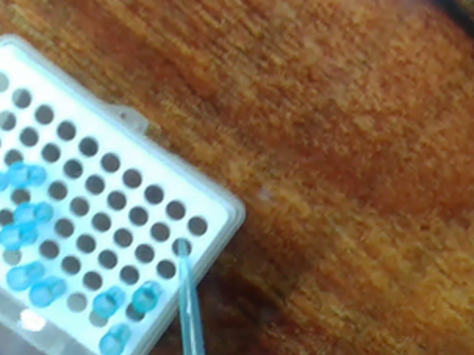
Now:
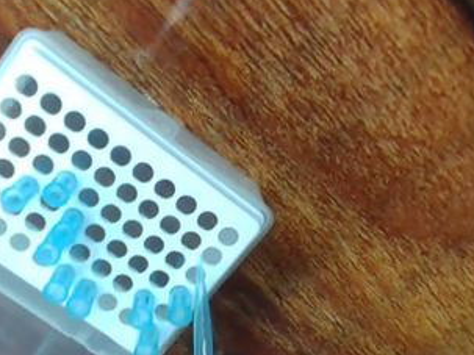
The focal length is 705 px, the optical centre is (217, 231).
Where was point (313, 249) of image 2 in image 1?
[307, 239]
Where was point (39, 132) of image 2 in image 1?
[10, 126]
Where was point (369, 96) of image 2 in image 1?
[336, 74]
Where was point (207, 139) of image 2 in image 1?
[184, 140]
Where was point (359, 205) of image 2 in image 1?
[346, 186]
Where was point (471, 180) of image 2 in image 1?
[456, 144]
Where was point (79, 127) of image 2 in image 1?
[48, 120]
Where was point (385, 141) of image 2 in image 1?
[360, 116]
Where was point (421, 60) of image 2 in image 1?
[380, 31]
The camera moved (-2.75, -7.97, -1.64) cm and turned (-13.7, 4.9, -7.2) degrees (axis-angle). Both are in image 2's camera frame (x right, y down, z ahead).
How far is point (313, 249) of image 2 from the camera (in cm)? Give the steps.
Match in image 1: (307, 239)
Lens distortion: small
Corrected for the turn = (307, 239) rotated by (13.7, -4.9, 7.2) degrees = (257, 76)
Disparity in y = 76 - 249 = -173 px
Pixels from centre = 76 - 231 = -155 px
Depth = (focal length * move down - pixels from centre * move ahead) / disparity = (705 * (-7.97) - (-155) * (-1.64)) / (-173) = (-5618.85 - 254.2) / (-173) = -5873.05 / (-173) = 33.9 cm
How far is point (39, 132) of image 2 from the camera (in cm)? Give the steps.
Match in image 1: (10, 126)
Lens distortion: small
Corrected for the turn = (10, 126) rotated by (13.7, -4.9, 7.2) degrees = (-48, -95)
Disparity in y = -95 - 132 = -227 px
Pixels from centre = -95 - 231 = -326 px
Depth = (focal length * move down - pixels from centre * move ahead) / disparity = (705 * (-7.97) - (-326) * (-1.64)) / (-227) = (-5618.85 - 534.64) / (-227) = -6153.49 / (-227) = 27.1 cm
